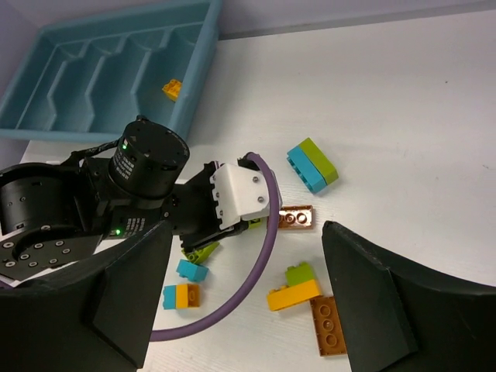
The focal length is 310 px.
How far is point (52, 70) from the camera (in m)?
0.736
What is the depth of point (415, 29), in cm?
45.6
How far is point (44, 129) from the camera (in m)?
0.641
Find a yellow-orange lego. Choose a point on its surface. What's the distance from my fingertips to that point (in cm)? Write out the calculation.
Where the fingertips would meet: pixel (245, 227), depth ~ 14.9 cm
Yellow-orange lego: pixel (288, 296), depth ~ 36.2 cm
Forward = object depth - fingertip depth = 36.2 - 14.9 = 21.3 cm
Right of the fingertips ~ 5.1 cm
Down from the fingertips ~ 11.2 cm
Straight-line distance = sqrt(forward**2 + right**2 + down**2) = sqrt(21.3**2 + 5.1**2 + 11.2**2) = 24.6 cm
